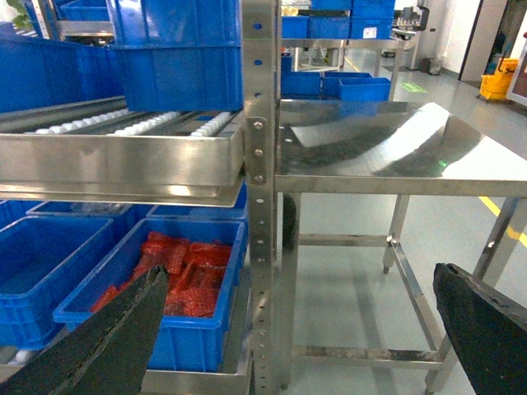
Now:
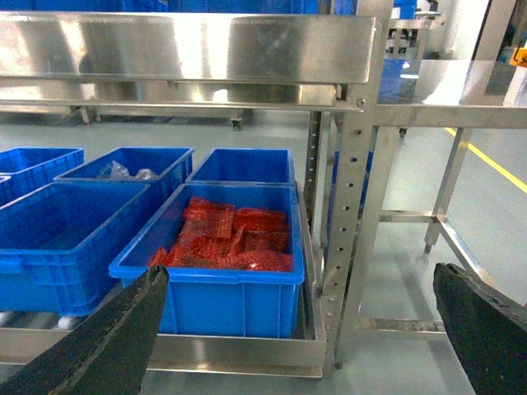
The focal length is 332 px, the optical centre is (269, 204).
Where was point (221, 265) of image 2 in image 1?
hidden
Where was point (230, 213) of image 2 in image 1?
[183, 248]
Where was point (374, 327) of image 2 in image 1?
[309, 355]
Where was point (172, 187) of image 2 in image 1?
[137, 218]
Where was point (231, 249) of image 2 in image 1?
[176, 286]
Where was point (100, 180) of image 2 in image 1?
[68, 214]
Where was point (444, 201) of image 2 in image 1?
[396, 229]
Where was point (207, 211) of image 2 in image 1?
[163, 245]
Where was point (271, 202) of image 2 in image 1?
[223, 236]
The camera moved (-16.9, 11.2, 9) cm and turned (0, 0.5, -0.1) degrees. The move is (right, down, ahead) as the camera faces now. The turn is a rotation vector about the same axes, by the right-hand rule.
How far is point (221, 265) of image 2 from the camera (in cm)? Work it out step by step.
Same point in image 1: hidden, so can't triangulate
Depth by eye: about 73.8 cm
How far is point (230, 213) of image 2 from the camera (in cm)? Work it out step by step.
Same point in image 1: (183, 248)
Lens distortion: small
With the camera's turn undone = (183, 248) rotated by (0, -0.5, 0.1) degrees = (180, 248)
Parallax in x = 180 - 230 = -50 px
Pixels from centre = 180 - 269 = -89 px
Depth = (focal length * move right - pixels from centre * move ahead) / parallax = (332 * (-16.9) - (-89) * 9) / (-50) = (-5610.8 - (-801)) / (-50) = -4809.8 / (-50) = 96.2 cm
